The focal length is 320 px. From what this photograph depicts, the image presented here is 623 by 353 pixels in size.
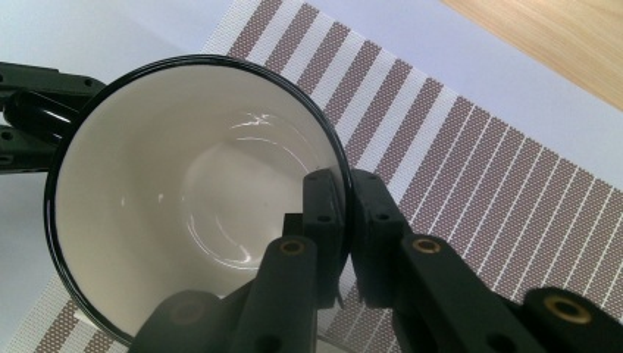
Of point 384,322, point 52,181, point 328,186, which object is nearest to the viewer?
point 52,181

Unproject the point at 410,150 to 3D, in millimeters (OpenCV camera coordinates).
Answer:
(61, -16, 196)

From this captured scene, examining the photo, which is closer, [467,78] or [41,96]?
[41,96]

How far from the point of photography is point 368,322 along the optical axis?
187 millimetres

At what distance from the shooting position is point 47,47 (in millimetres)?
190

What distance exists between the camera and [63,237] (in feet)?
0.243

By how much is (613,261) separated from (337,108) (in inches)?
7.76

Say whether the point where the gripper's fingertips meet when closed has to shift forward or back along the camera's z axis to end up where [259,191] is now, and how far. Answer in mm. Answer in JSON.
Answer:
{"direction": "forward", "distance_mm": 62}

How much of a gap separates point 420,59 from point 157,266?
0.609 ft

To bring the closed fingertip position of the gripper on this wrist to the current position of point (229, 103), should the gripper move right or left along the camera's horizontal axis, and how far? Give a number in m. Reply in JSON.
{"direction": "left", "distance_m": 0.035}

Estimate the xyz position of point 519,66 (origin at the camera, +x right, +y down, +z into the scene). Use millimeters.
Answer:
(135, -71, 205)

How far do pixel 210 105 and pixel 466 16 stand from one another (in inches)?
8.31

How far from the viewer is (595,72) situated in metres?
0.228

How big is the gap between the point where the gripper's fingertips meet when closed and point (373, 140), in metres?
0.093

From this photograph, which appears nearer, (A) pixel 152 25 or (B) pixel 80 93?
(B) pixel 80 93

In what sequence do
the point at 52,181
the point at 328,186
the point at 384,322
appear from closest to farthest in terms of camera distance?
the point at 52,181, the point at 328,186, the point at 384,322

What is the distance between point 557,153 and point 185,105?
0.222m

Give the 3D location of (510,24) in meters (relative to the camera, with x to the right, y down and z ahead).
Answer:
(0.144, -0.109, 0.228)

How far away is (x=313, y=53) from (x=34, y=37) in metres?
0.167

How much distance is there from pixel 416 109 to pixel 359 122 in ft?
0.122

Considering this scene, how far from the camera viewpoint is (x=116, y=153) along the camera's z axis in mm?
90

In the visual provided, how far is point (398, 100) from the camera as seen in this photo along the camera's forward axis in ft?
0.651

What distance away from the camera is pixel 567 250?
0.197 metres

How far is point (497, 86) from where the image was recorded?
0.666 ft

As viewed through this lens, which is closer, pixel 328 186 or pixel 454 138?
pixel 328 186

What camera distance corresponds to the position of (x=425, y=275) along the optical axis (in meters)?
0.060

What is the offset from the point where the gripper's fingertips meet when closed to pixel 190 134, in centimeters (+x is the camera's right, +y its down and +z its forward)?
(-5.5, -2.3, 1.0)
